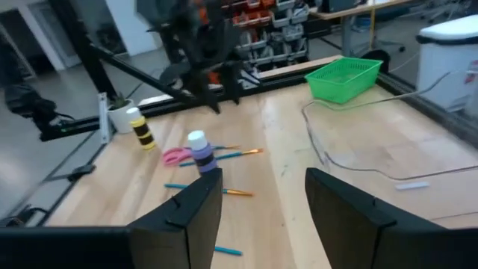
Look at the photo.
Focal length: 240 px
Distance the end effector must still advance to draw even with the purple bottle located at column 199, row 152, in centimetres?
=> 24.5 cm
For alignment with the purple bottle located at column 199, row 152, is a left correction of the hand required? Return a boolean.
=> true
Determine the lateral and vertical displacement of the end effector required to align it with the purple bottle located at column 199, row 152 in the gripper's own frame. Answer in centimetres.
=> 7.3 cm left / 10.0 cm down
